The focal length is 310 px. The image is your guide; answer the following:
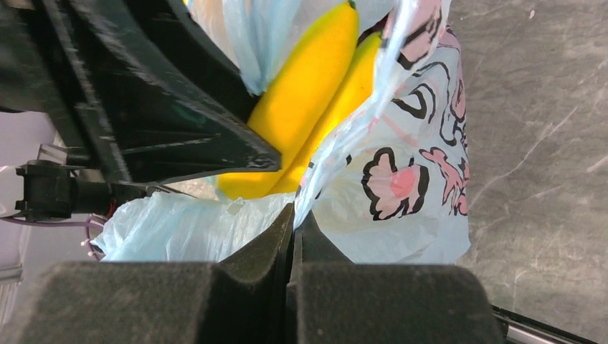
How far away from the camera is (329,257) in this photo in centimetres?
8.2

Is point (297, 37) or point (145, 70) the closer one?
point (145, 70)

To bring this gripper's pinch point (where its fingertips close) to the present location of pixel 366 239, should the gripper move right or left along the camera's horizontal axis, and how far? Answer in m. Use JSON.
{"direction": "right", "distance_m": 0.038}

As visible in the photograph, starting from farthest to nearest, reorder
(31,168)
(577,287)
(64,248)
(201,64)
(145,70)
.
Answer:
(64,248), (31,168), (577,287), (201,64), (145,70)

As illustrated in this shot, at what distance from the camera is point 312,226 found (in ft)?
0.36

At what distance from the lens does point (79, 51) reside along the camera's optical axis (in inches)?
4.36

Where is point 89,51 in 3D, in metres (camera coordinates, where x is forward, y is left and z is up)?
(0.114, 0.082, 0.044)

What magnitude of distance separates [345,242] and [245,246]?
0.09 metres

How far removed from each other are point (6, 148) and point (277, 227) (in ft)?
2.75

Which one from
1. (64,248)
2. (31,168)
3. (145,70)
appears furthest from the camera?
(64,248)

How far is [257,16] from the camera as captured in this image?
0.17m

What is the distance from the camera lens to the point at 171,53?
16.3 centimetres

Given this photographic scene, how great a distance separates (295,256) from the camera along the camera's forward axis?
0.279 ft

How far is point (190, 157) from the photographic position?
0.17 meters

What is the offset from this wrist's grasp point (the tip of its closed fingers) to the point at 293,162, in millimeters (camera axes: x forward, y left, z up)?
(38, 4, 24)

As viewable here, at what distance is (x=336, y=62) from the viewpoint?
169mm

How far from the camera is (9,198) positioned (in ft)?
1.34

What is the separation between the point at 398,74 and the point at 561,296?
11.02 inches

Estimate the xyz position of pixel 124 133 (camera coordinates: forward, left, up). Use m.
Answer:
(0.142, 0.085, 0.017)

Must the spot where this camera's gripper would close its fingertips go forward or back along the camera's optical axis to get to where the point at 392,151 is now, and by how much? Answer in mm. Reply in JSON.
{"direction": "forward", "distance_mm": 31}

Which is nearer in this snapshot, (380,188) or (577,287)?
(380,188)

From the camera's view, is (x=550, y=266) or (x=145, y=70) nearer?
(x=145, y=70)

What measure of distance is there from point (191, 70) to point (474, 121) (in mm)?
269

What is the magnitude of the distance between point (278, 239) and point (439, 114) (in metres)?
0.15

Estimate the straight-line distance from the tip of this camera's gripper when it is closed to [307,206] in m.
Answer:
0.03

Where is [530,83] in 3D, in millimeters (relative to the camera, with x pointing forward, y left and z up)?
(291, -209, 82)

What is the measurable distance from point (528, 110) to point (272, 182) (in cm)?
25.8
